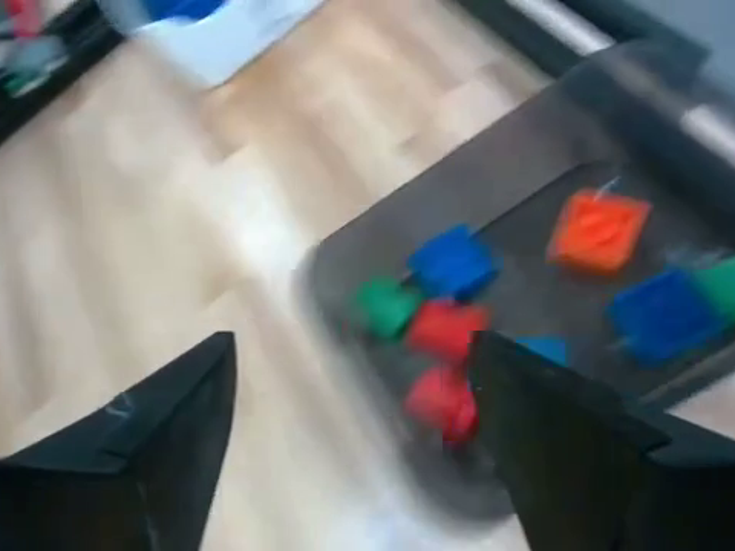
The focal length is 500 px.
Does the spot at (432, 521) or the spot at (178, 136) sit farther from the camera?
the spot at (178, 136)
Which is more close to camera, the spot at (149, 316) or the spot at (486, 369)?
the spot at (486, 369)
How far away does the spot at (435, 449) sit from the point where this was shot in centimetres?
25.9 centimeters
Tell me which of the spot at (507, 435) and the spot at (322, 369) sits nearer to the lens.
the spot at (507, 435)
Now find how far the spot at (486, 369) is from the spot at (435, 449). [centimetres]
17.4 centimeters
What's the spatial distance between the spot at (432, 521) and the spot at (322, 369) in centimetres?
10.2 centimeters
